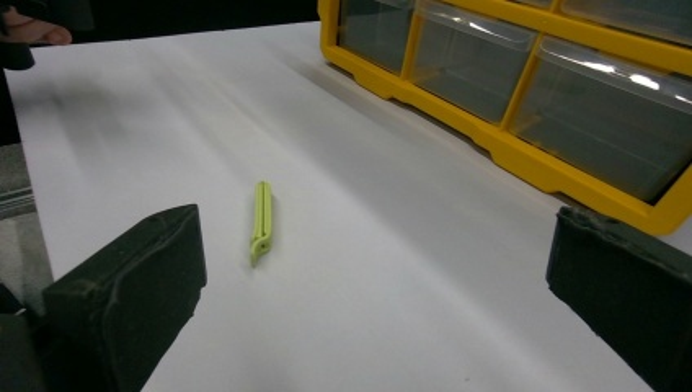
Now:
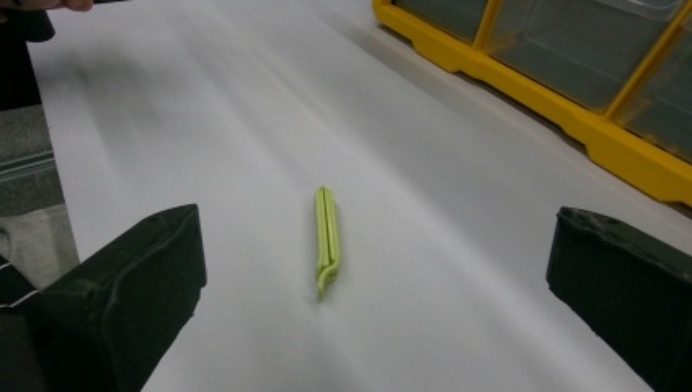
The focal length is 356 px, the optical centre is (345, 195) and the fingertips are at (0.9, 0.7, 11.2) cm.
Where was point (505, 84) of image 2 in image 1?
[427, 106]
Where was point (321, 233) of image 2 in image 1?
[257, 213]
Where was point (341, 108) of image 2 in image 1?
[287, 126]
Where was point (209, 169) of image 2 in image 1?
[167, 173]
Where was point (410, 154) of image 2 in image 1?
[343, 160]
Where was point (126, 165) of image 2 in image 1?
[93, 172]
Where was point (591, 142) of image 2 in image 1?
[493, 149]
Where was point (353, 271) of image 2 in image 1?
[285, 247]
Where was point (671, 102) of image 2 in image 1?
[557, 118]
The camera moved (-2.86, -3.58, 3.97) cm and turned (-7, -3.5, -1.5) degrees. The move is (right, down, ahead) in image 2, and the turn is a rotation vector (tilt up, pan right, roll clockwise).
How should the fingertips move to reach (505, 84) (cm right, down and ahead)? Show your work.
Same point in image 1: (427, 106)
Lens distortion: small
Corrected for the turn = (427, 106) rotated by (7, 3.5, 1.5) degrees = (457, 59)
Shift in x = 457 - 505 = -48 px
Pixels from centre = 457 - 345 = 112 px
Depth = (focal length * move right - pixels from centre * move ahead) / shift = (356 * (-2.86) - 112 * 3.97) / (-48) = (-1018.16 - 444.64) / (-48) = -1462.8 / (-48) = 30.5 cm
Right of the camera = (x - centre x) * depth / focal length = (505 - 345) * 30.5 / 356 = 13.7 cm
Down from the camera = (y - centre y) * depth / focal length = (84 - 195) * 30.5 / 356 = -9.5 cm
From the fingertips = (right, down, depth) - fingertips = (13.7, -9.5, 30.5) - (0.9, 0.7, 11.2) = (12.8, -10.2, 19.3) cm
Would closing now pinch that exact spot? no
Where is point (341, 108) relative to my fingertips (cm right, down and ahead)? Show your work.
Same point in image 1: (287, 126)
Lens distortion: small
Corrected for the turn = (287, 126) rotated by (7, 3.5, 1.5) degrees = (310, 79)
Shift in x = 310 - 341 = -31 px
Pixels from centre = 310 - 345 = -35 px
Depth = (focal length * move right - pixels from centre * move ahead) / shift = (356 * (-2.86) - (-35) * 3.97) / (-31) = (-1018.16 - (-138.95)) / (-31) = -879.21 / (-31) = 28.4 cm
Right of the camera = (x - centre x) * depth / focal length = (341 - 345) * 28.4 / 356 = -0.3 cm
Down from the camera = (y - centre y) * depth / focal length = (108 - 195) * 28.4 / 356 = -6.9 cm
From the fingertips = (right, down, depth) - fingertips = (-0.3, -6.9, 28.4) - (0.9, 0.7, 11.2) = (-1.2, -7.6, 17.2) cm
Would closing now pinch that exact spot? no
